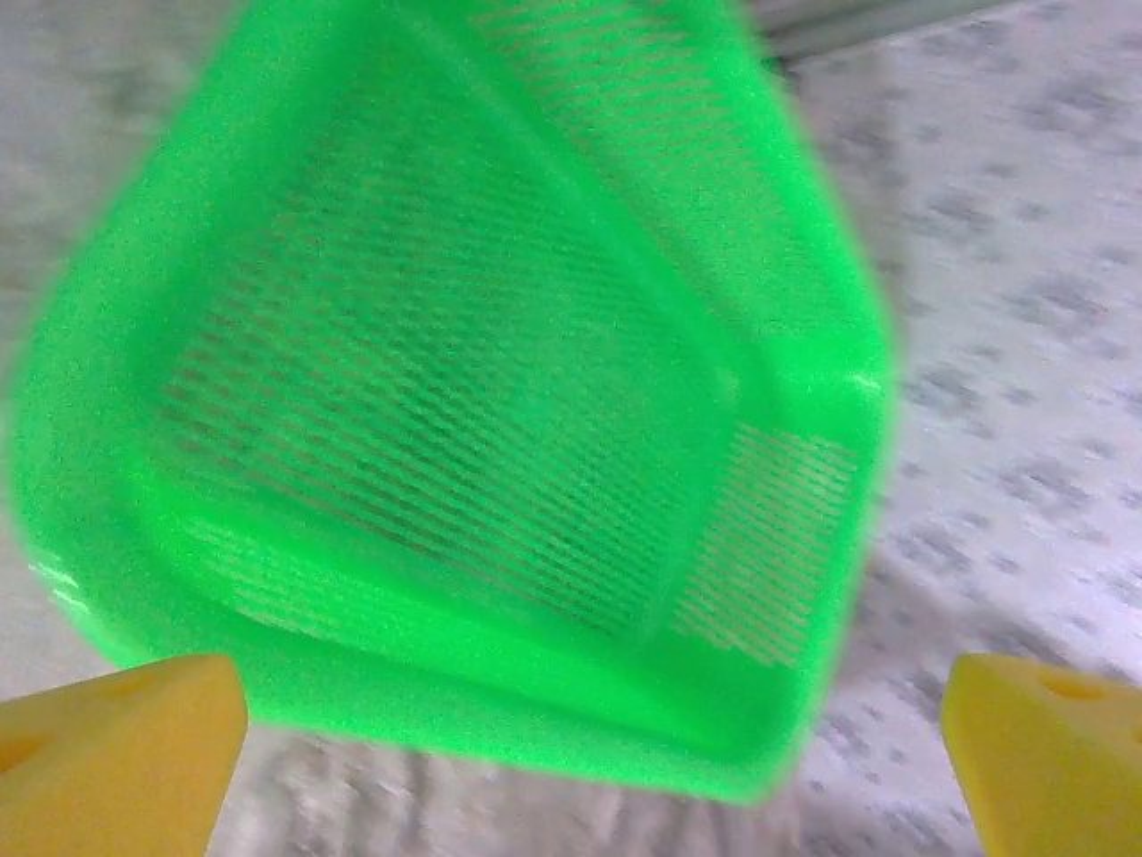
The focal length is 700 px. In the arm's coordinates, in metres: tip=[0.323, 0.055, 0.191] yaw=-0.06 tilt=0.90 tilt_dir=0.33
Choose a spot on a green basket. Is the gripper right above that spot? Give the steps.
Green basket: at (454, 393)
Spot straight below the gripper: (135, 490)
Offset right in the image ≈ 0.119 m
Offset up in the image ≈ 0.022 m
Image right, in the arm's axes = (cos(yaw), sin(yaw)) = (cos(-0.06), sin(-0.06)) = (0.998, -0.060)
Image up, in the arm's axes = (-sin(yaw), cos(yaw)) = (0.060, 0.998)
Move = offset right × image right + offset up × image up = 0.119 × (0.998, -0.060) + 0.022 × (0.060, 0.998) = (0.120, 0.015) m
Goal = tip + move = (0.323, 0.055) + (0.120, 0.015) = (0.443, 0.070) m
Distance to move = √(0.120² + 0.015²) = 0.121 m
Lined up (within 0.02 m)? 0.121 ≥ 0.02, so no
